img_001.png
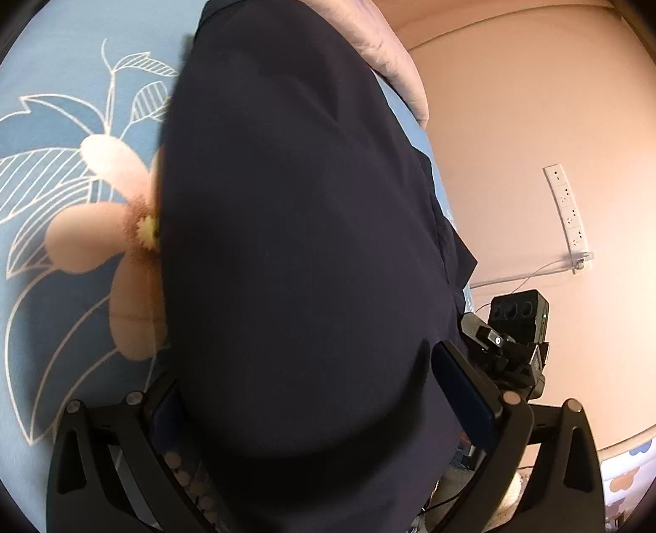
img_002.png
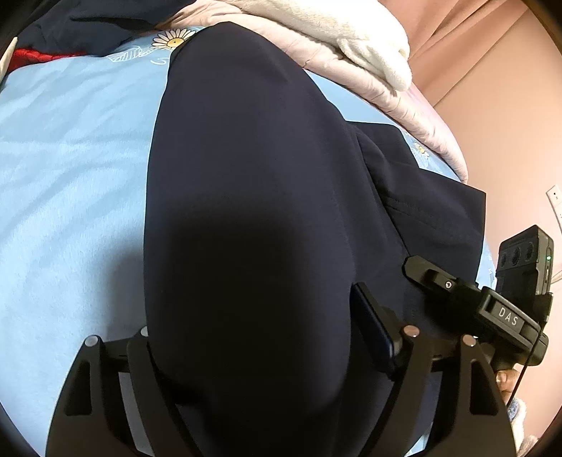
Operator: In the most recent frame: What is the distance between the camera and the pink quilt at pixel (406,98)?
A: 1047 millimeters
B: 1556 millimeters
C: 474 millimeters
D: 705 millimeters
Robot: C
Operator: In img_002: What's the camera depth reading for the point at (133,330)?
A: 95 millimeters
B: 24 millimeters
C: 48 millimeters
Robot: A
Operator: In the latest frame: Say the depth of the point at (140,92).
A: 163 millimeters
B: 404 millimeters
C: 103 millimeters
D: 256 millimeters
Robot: A
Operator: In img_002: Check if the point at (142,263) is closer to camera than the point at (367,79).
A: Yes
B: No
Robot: A
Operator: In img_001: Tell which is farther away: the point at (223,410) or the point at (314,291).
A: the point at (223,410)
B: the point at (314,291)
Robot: B
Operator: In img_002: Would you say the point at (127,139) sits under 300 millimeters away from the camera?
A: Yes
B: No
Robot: A
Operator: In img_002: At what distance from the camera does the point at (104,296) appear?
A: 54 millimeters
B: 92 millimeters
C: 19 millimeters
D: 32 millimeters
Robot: B
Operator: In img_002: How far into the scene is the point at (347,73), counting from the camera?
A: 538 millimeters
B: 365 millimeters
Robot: B
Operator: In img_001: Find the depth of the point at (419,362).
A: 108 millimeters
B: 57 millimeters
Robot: A
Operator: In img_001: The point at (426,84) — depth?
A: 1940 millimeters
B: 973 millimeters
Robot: B
